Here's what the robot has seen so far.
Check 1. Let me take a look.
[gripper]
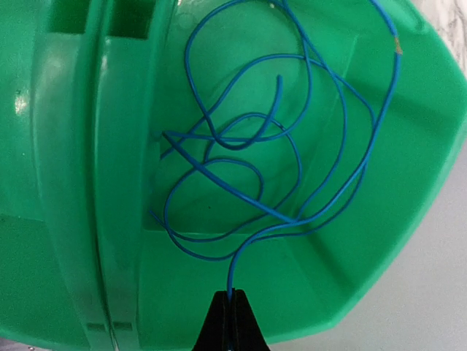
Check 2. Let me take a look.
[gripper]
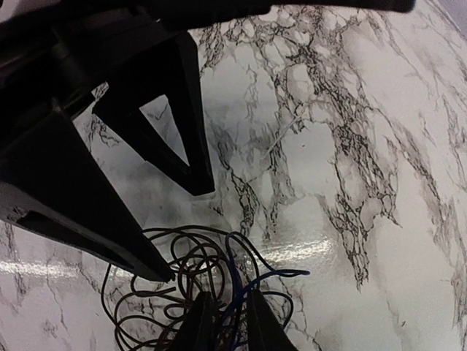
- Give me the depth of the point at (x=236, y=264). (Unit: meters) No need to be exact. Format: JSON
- {"estimate_m": 0.15}
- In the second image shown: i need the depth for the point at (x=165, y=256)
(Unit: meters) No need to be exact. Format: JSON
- {"estimate_m": 0.16}
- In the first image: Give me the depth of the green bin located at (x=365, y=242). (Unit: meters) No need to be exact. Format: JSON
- {"estimate_m": 0.11}
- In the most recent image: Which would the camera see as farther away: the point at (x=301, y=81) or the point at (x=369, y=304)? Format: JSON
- {"estimate": "point at (x=301, y=81)"}
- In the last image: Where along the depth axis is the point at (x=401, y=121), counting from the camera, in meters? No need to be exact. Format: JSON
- {"estimate_m": 0.18}
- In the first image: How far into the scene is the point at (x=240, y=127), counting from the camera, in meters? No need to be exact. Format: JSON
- {"estimate_m": 0.13}
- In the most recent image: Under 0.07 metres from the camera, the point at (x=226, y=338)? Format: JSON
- {"estimate": false}
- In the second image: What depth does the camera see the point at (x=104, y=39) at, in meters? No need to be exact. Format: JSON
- {"estimate_m": 0.06}
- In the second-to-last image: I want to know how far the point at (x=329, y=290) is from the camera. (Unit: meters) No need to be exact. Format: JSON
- {"estimate_m": 0.12}
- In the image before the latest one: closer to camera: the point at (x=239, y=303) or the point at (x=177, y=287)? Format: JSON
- {"estimate": "point at (x=239, y=303)"}
